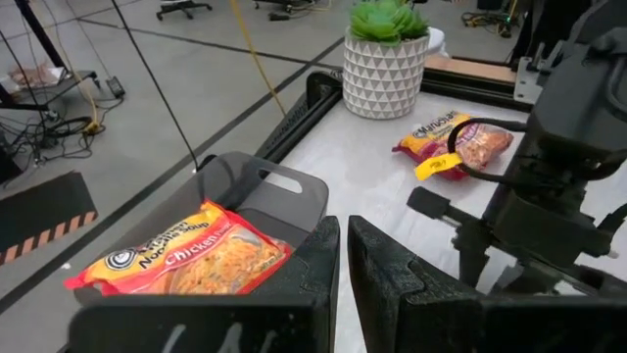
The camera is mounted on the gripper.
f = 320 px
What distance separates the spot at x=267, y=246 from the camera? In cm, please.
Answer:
28.2
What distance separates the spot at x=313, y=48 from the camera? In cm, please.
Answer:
315.9
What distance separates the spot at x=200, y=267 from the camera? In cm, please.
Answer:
24.2
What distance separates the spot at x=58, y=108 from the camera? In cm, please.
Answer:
251.0
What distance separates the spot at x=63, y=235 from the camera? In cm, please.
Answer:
153.6
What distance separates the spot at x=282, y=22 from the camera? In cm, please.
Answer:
377.3
